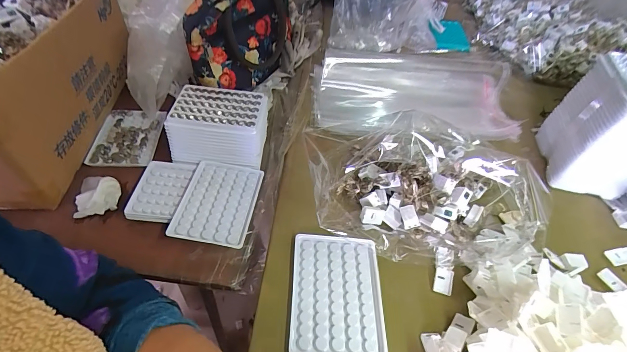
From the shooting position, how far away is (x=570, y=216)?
45.6cm

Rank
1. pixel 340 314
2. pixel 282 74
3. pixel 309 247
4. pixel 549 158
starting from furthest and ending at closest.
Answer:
pixel 282 74 → pixel 549 158 → pixel 309 247 → pixel 340 314

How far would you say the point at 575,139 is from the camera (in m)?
0.47

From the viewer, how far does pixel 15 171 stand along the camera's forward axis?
1.183ft

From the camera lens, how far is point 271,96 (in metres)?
0.59

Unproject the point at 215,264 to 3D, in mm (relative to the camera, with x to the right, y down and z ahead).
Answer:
(-120, 109, 393)

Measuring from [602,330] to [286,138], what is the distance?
418 millimetres

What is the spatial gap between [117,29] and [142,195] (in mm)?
318

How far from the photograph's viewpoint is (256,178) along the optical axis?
0.46 meters

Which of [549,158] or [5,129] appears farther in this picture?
[549,158]

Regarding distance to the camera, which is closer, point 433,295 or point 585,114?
point 433,295

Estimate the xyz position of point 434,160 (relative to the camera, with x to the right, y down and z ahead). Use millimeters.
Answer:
(151, -19, 408)

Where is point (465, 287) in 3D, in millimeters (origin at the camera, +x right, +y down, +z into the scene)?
(170, 125, 364)

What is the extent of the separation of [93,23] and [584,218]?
76.7 cm

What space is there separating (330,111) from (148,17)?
31.1 cm

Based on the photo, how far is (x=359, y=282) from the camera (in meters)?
0.35

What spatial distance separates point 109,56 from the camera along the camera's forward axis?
529 millimetres

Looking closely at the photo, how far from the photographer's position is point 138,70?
512mm

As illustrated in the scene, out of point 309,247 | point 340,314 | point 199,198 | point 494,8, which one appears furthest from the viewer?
point 494,8

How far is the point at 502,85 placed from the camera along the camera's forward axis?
61.3 cm

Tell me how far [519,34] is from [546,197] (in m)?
0.53

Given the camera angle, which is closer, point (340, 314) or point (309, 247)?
point (340, 314)

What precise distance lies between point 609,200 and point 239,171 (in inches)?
21.48
